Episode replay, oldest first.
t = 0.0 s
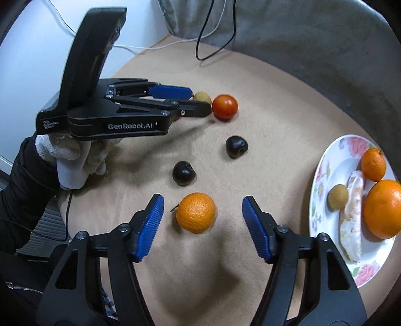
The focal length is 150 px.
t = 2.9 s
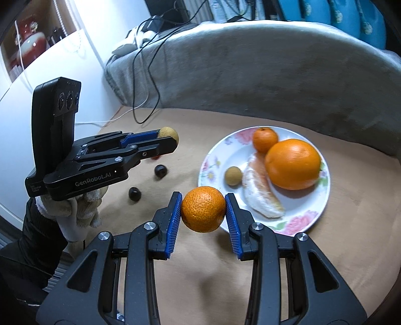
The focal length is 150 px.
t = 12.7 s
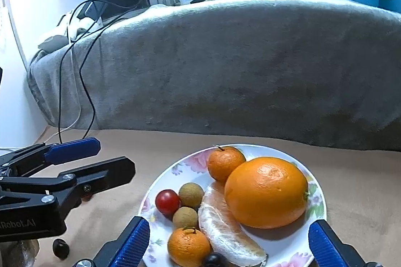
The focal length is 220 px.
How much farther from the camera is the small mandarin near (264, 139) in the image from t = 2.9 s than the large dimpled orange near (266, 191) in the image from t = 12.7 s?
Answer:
30 mm
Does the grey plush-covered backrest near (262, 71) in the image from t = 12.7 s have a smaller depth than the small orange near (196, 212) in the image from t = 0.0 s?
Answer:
No
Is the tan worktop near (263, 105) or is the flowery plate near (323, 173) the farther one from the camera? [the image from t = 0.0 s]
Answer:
The tan worktop
